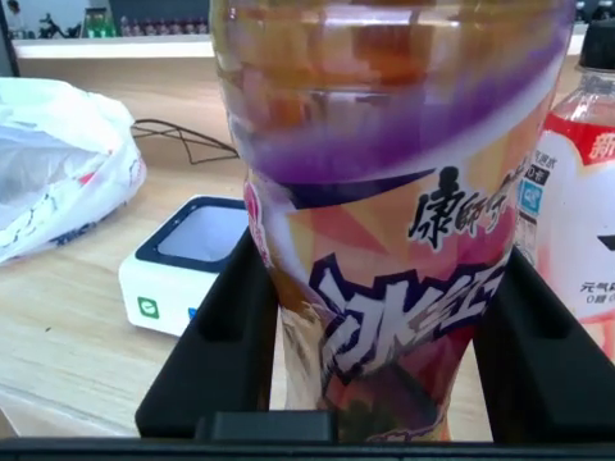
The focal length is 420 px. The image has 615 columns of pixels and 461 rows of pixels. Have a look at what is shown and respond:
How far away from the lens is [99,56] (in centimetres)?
62.1

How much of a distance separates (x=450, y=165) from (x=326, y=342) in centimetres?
4.6

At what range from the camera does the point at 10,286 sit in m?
0.42

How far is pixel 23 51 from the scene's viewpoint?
0.69 metres

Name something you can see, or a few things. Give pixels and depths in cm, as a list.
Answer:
- pink bottle (609, 192): 15.4 cm

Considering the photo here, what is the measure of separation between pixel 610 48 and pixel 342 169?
155mm

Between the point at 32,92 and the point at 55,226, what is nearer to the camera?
the point at 55,226

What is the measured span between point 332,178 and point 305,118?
0.01 metres

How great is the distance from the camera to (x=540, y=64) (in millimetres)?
58

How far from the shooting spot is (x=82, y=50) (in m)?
0.63

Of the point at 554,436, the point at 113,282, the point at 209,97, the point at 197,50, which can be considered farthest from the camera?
the point at 209,97

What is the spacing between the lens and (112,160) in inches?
20.02

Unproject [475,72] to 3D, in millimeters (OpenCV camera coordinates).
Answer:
(23, -22, 56)

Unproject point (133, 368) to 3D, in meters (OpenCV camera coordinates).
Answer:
(-0.126, 0.100, 0.312)

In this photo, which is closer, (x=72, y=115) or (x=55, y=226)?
(x=55, y=226)

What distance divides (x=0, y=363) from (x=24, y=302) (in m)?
0.07

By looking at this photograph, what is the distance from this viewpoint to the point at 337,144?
0.06m

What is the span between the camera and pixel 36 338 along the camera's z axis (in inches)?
13.78
